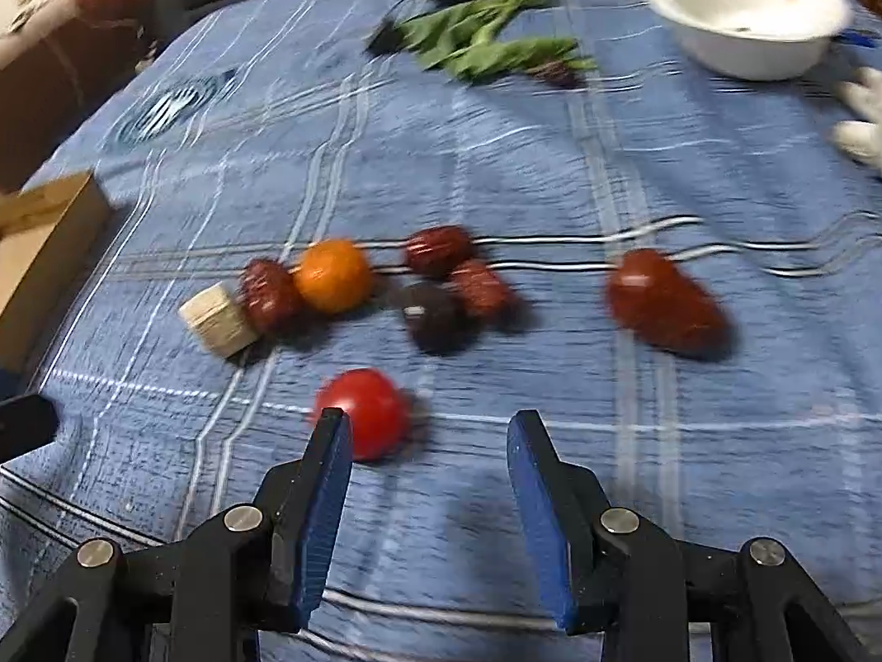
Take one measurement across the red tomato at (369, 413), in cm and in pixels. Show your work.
Actual size ≈ 3.0 cm
Endpoints: (336, 375), (398, 447)
Size in pixels = sqrt((398 - 336)^2 + (447 - 375)^2) = 95 px
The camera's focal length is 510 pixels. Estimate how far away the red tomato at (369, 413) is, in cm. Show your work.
Distance from the camera = focal length * actual size / size in pixels = 510 * 3.0 / 95 = 16.1 cm
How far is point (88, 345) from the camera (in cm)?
23.7
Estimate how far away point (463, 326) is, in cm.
19.2
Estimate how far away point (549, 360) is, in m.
0.176
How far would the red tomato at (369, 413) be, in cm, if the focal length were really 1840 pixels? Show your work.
Distance from the camera = focal length * actual size / size in pixels = 1840 * 3.0 / 95 = 58.1 cm
